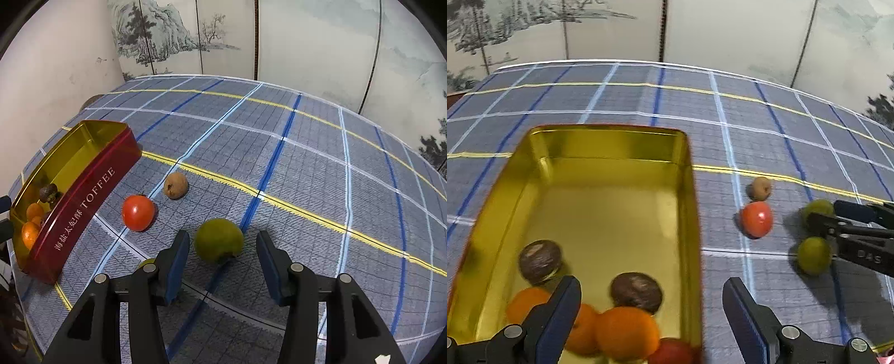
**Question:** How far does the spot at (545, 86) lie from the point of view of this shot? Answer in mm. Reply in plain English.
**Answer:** It's 432 mm away.

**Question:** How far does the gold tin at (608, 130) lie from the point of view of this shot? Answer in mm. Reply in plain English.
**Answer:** I'd say 264 mm.

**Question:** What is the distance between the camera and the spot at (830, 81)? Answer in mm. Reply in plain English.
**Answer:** Approximately 780 mm.

